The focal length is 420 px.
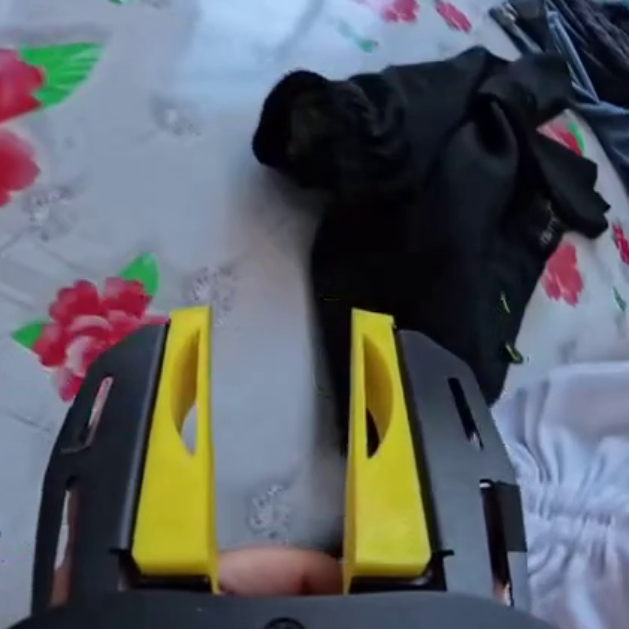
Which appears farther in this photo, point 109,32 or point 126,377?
point 109,32

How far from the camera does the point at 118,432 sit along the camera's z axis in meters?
0.078

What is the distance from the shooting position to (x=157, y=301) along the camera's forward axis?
231 mm

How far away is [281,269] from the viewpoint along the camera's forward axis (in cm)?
27.5

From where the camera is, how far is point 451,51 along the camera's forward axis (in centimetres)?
47.4

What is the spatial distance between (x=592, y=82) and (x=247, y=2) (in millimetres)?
914

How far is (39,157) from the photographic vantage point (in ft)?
0.691

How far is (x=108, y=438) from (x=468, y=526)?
7.1 centimetres

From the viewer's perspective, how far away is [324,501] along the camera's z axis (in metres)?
0.246

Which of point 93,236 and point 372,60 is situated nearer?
point 93,236

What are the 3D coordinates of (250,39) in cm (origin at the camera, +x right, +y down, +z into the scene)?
(-5.3, -23.7, 31.3)

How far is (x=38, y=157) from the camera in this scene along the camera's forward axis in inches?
8.27

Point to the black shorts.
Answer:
(437, 197)

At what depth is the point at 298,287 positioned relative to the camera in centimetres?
27.8

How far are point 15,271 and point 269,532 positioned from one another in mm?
207

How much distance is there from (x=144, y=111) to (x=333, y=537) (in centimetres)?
30.7

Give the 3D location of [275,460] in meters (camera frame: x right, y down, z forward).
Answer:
(-0.022, 0.087, 0.239)
